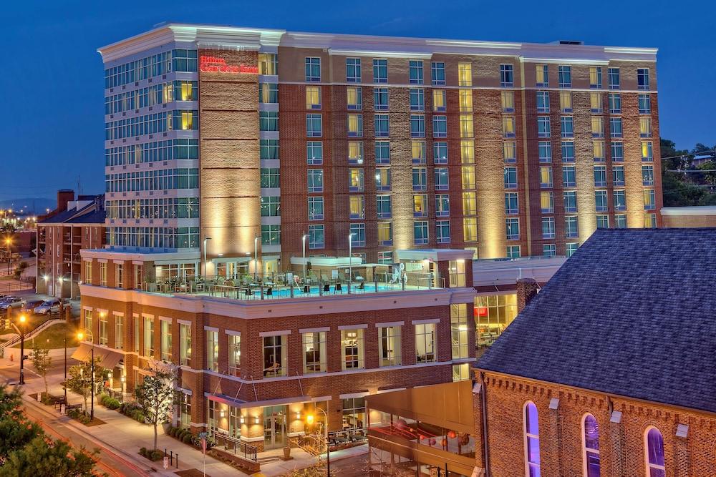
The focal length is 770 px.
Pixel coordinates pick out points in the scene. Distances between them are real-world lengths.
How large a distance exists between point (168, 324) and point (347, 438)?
16.1 m

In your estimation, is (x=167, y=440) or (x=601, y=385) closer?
(x=601, y=385)

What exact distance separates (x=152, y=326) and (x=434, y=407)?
1129 inches

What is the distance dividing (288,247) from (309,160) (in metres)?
8.48

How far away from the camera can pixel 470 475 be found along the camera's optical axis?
32938 mm

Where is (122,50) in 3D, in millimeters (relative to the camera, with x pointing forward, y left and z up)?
(73062, 22407, 17885)

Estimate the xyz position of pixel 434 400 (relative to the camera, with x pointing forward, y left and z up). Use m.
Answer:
(35.88, -3.56, -7.58)

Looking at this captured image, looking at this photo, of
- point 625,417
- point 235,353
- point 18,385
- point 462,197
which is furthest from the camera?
point 462,197

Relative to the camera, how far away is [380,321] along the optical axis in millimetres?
50531

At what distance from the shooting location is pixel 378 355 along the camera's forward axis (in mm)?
50406

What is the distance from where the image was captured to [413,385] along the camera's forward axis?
51.3 meters

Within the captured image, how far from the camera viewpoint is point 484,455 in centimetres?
3238

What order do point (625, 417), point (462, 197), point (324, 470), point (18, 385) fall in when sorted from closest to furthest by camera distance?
1. point (625, 417)
2. point (324, 470)
3. point (18, 385)
4. point (462, 197)

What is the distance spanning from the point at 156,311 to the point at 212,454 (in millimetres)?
13956

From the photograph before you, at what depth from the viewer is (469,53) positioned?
261ft

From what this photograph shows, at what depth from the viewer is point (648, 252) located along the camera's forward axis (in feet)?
104

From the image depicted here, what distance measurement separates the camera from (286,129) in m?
72.0

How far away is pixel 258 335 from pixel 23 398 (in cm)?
2553

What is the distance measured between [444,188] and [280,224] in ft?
58.5

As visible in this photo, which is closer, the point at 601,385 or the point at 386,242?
the point at 601,385

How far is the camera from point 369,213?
74938mm

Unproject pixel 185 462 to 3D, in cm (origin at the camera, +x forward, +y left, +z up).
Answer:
(4500, 1011, -1311)

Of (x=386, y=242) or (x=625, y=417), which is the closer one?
(x=625, y=417)
